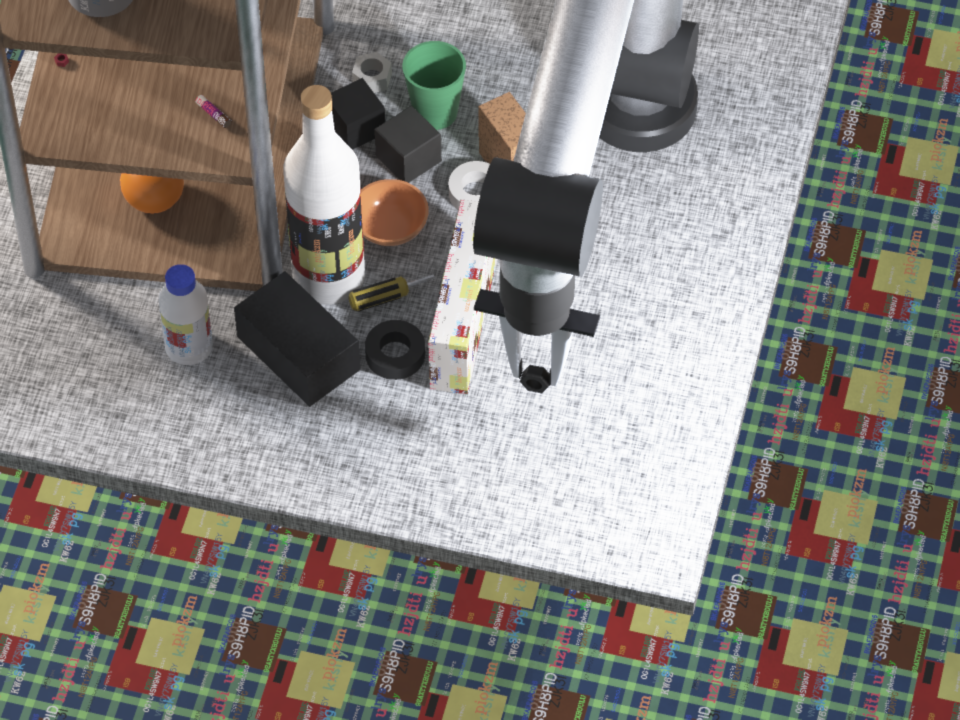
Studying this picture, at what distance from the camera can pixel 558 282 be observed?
3.413m

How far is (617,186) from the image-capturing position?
12.764 ft

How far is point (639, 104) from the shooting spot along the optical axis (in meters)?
3.884

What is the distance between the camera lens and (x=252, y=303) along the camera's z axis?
3742 mm

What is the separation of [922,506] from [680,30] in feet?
3.604

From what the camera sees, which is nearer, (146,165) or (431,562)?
(146,165)

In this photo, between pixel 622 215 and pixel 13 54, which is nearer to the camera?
pixel 622 215

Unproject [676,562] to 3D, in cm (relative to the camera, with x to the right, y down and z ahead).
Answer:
(19.5, 20.1, 363.1)

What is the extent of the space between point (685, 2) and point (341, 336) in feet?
1.992

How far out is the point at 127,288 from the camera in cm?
382.1

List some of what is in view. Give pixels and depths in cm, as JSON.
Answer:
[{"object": "cube", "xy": [356, 113], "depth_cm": 388.8}, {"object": "box", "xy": [456, 308], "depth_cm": 369.7}]

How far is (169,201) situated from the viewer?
12.555ft

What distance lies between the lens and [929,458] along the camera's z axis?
15.626 ft

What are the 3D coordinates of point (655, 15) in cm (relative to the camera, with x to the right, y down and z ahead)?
(18.2, -35.7, 379.1)

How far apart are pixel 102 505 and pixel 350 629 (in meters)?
0.373

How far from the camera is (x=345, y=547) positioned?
15.398 ft

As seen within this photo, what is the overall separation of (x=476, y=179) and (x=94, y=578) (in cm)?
103.2

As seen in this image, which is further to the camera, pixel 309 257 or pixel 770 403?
pixel 770 403
